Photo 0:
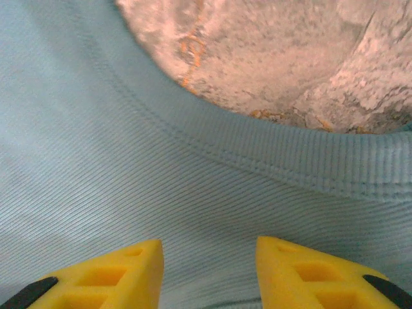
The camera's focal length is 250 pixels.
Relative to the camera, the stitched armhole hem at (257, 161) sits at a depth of 8.6 cm.
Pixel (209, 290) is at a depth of 10.2 cm.
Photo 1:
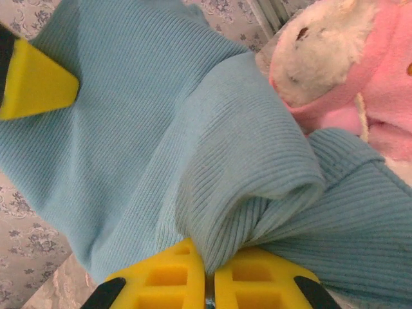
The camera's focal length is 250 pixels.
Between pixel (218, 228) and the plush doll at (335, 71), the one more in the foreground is pixel (218, 228).
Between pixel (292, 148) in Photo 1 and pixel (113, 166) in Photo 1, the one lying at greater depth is pixel (113, 166) in Photo 1.
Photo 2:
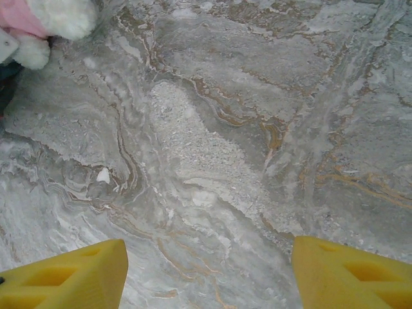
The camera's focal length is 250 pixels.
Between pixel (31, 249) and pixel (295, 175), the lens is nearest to pixel (295, 175).
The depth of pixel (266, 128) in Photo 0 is 8.9 cm.
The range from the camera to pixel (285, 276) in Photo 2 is 19.1 cm.
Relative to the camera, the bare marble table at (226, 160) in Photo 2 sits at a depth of 23.6 cm.
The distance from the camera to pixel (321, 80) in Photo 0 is 8.9 cm.
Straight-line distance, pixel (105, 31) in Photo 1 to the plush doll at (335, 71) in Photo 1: 14.3 cm.
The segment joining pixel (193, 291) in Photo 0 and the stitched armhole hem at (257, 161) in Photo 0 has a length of 6.2 cm.
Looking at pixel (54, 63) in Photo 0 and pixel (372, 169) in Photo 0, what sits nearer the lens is pixel (372, 169) in Photo 0.
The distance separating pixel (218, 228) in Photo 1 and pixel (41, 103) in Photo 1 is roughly 10.7 cm.
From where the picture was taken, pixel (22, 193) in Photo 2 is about 35.0 cm away.
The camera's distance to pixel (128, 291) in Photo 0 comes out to 5.9 cm.
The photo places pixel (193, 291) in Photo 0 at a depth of 10.4 cm.
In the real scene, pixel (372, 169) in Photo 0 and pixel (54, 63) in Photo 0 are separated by 13.4 cm, point to point.
